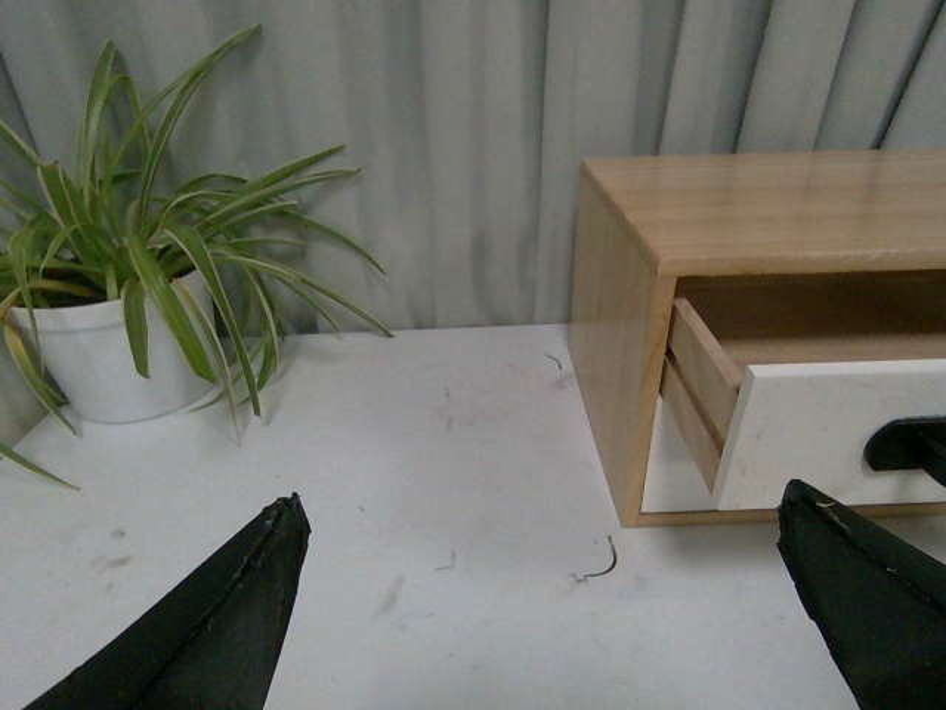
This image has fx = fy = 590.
left/right distance from the fingertips to the drawer at pixel [828, 429]
Use m. Round it.
Answer:
right 0.15
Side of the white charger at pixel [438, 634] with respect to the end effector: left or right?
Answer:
White charger not found
